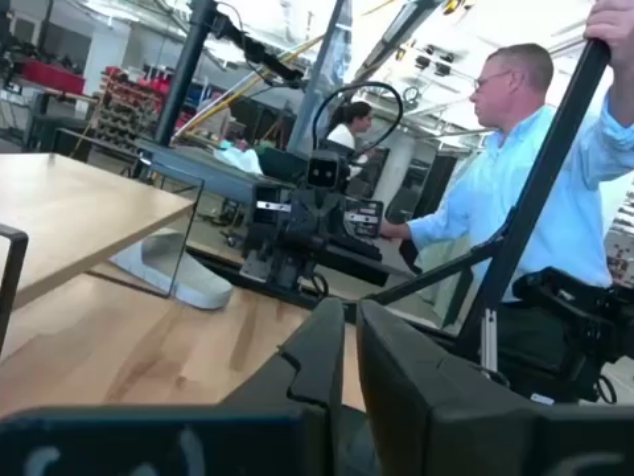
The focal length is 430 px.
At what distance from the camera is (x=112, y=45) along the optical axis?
12.238 feet

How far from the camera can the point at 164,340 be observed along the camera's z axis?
49.1cm

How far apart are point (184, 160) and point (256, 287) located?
44.8 cm

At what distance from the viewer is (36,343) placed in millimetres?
394

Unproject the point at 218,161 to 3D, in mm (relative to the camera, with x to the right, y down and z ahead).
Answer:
(-271, -208, 1174)

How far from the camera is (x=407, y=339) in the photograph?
0.080 m

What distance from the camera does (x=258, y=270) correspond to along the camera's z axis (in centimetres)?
80.7

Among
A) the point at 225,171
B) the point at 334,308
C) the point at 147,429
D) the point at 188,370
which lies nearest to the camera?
the point at 147,429

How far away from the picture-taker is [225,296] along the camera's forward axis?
632mm

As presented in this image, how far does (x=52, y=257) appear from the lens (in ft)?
0.861

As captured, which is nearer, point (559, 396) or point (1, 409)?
point (1, 409)

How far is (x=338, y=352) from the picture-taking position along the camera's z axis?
7.5 cm

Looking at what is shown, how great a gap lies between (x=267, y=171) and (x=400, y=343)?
1.223 meters

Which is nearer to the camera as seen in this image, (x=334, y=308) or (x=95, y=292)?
(x=334, y=308)

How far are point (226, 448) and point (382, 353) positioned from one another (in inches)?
1.92

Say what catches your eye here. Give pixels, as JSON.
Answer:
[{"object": "light blue shirt", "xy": [580, 228]}]

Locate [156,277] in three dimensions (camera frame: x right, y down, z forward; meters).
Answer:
(-0.233, 0.057, 0.616)

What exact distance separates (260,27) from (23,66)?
204.1 cm
